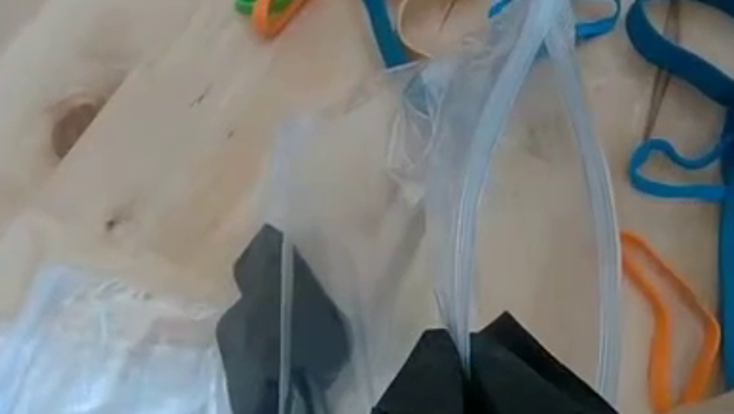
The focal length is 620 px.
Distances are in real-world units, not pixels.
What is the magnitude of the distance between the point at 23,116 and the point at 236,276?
0.330 feet

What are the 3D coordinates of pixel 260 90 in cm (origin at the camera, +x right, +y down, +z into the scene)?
(-4.2, -4.6, 25.4)

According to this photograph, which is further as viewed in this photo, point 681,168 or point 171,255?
point 681,168

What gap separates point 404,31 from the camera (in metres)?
0.270

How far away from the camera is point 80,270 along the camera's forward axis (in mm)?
218

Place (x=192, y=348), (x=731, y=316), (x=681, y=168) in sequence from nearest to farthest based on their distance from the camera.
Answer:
(x=192, y=348) < (x=731, y=316) < (x=681, y=168)

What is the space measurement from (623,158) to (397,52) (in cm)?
10.7

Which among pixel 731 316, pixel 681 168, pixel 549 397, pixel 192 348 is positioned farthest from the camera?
pixel 681 168

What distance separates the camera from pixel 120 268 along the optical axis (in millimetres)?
220

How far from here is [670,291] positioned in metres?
0.238

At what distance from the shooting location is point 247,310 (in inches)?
8.56

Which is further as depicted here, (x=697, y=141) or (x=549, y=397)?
(x=697, y=141)

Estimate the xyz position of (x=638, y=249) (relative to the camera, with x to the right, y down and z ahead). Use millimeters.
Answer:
(111, 17, 244)

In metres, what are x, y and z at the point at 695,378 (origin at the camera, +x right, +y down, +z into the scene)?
(0.127, 0.066, 0.224)

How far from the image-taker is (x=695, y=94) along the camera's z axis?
0.279 meters

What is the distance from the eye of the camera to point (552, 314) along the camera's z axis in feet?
0.757

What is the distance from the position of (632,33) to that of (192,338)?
0.234 meters

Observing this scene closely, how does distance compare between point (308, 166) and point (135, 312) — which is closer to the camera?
point (135, 312)

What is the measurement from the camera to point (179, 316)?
0.214 meters

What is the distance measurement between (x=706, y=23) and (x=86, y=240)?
29.3cm

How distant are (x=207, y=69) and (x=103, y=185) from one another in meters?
0.062

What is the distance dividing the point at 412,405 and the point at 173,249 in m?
0.169

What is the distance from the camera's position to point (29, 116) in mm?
239
